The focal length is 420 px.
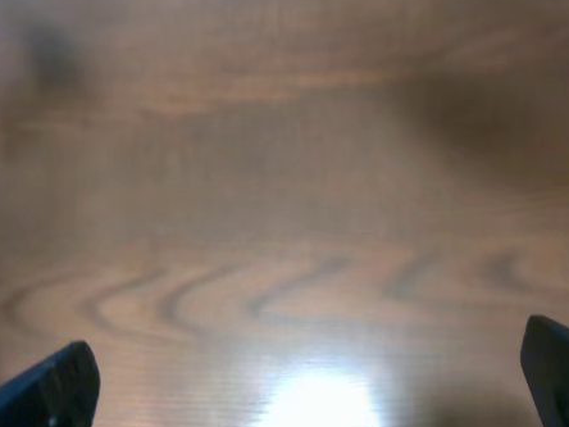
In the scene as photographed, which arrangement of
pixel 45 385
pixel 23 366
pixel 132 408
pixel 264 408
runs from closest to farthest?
1. pixel 45 385
2. pixel 264 408
3. pixel 132 408
4. pixel 23 366

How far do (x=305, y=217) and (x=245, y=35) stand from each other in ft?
0.754

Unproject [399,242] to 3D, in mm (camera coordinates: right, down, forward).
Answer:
(110, 28, 396)

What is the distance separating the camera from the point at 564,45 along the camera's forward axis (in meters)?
0.390

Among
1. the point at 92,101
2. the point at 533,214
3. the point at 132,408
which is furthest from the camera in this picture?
the point at 92,101

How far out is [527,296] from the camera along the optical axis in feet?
1.178

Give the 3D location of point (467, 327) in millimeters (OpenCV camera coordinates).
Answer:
(164, 102, 368)

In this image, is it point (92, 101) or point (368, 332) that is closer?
point (368, 332)

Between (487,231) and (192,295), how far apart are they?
0.982 ft

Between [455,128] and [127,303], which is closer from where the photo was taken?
[455,128]

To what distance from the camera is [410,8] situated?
1.436 ft

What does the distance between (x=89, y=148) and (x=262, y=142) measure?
0.728ft

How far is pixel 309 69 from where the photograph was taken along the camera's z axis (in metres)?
0.455

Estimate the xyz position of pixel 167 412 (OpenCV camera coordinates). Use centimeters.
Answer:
(-11.9, 20.3, 42.6)

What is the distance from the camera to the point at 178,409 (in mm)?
423

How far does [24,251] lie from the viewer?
19.97 inches

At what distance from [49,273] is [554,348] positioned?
1.735 feet

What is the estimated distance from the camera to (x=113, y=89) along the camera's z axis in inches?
20.44

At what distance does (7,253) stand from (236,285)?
0.992 feet

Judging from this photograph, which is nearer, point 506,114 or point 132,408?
point 506,114

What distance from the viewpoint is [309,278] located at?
0.413 meters

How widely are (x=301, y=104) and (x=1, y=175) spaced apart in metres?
0.398

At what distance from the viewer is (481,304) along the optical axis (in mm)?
368
